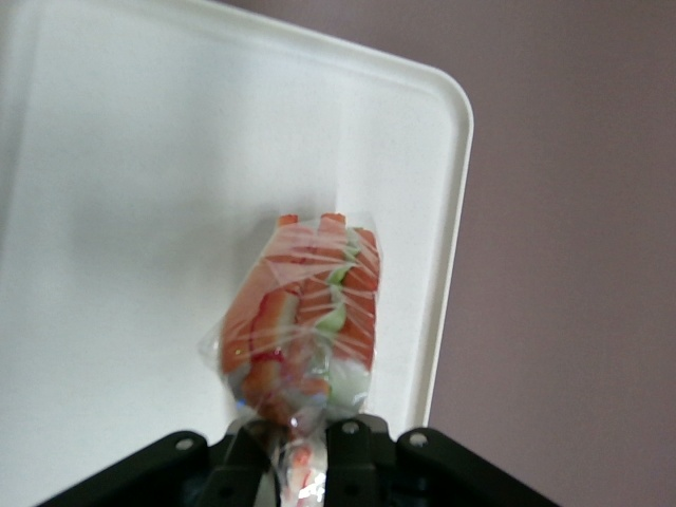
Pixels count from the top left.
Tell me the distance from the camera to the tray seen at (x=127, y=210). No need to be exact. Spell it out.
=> Twenty-two centimetres
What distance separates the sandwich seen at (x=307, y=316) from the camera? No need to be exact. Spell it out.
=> Thirteen centimetres
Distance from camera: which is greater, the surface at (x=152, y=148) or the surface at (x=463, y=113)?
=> The surface at (x=463, y=113)
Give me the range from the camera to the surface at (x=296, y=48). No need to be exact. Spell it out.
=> Twenty-four centimetres
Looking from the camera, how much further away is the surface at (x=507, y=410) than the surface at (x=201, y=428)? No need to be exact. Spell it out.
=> Five centimetres
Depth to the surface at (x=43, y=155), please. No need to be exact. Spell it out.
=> Twenty-one centimetres
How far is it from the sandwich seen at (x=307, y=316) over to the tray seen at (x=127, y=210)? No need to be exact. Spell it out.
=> Fifteen centimetres
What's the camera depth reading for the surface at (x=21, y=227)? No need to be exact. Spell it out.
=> Twenty-one centimetres
